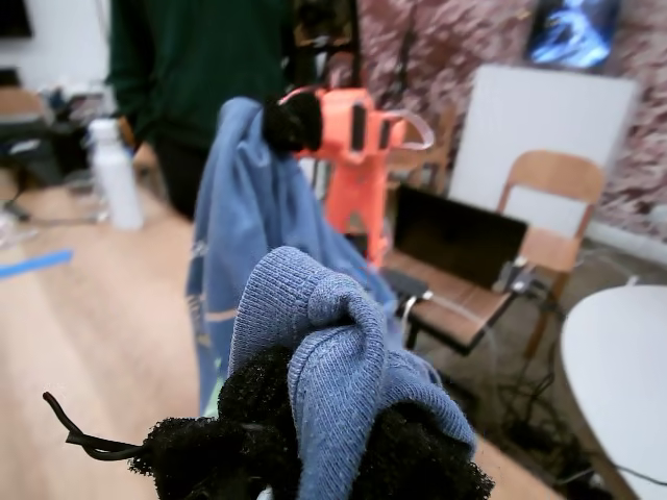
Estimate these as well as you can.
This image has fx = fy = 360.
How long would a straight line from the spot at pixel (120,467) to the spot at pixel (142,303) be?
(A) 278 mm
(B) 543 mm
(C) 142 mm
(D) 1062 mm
A
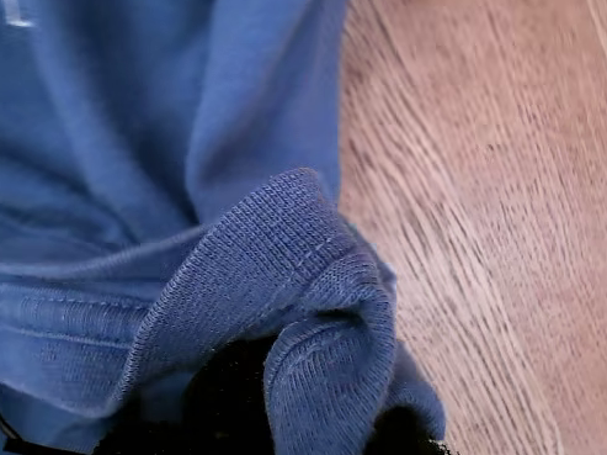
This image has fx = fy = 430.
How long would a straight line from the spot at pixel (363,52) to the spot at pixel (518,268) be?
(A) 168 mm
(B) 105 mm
B
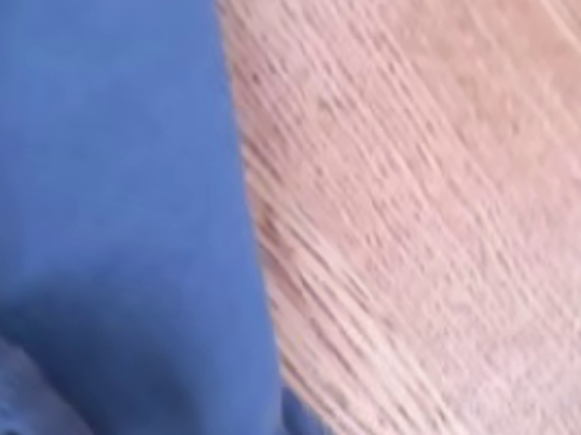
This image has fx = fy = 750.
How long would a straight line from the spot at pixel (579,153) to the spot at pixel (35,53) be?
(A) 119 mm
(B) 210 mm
A
